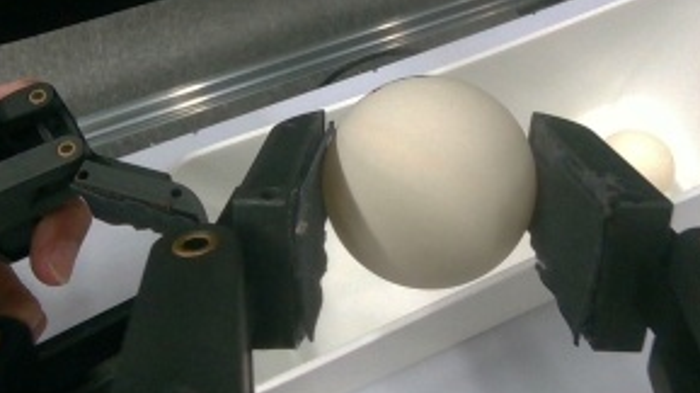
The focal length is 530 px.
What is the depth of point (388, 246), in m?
0.09
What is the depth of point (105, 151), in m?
1.22
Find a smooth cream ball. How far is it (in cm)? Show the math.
Location: (638, 146)
Endpoints: (623, 132), (671, 175)
Size in pixels = √((671 − 623)² + (175 − 132)²) = 64 px
True size ≈ 3.1 cm
Depth = focal length × true size / size in pixels = 530 × 3.1 / 64 = 25.7 cm
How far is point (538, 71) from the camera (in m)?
0.26
